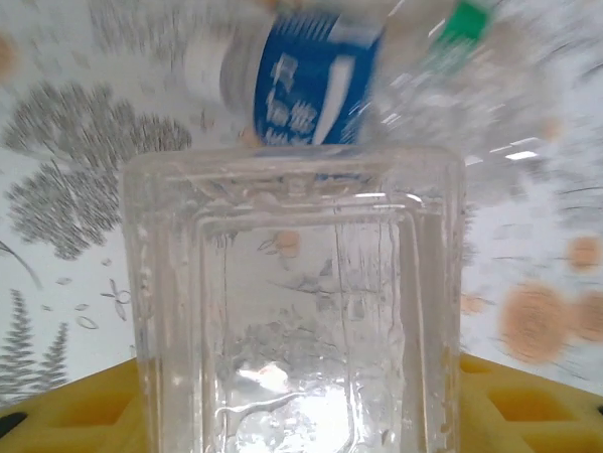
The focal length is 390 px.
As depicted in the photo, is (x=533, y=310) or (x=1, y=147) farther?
(x=533, y=310)

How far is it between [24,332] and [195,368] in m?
0.165

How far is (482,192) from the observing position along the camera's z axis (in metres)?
0.231

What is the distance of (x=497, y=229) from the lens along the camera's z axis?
9.05 inches

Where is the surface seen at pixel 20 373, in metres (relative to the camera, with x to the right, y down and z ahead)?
(-0.135, 0.071, 0.187)

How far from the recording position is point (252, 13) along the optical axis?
0.722 feet

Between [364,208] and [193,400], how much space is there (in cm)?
4.7

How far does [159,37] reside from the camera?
8.31 inches

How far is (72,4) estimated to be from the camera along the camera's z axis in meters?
0.206

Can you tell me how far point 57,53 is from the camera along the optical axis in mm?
203

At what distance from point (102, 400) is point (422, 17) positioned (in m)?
0.253

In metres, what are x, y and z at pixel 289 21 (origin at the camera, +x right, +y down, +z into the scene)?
(-0.005, -0.088, 0.168)

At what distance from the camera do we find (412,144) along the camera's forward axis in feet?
0.742

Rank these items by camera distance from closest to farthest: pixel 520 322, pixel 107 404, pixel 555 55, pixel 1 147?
pixel 107 404 → pixel 1 147 → pixel 520 322 → pixel 555 55

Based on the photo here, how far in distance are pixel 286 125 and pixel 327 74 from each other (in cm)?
2.7

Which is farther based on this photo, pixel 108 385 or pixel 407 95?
pixel 407 95

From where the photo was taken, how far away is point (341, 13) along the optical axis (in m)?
0.228

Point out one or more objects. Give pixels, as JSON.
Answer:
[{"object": "clear bottle", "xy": [294, 313]}]
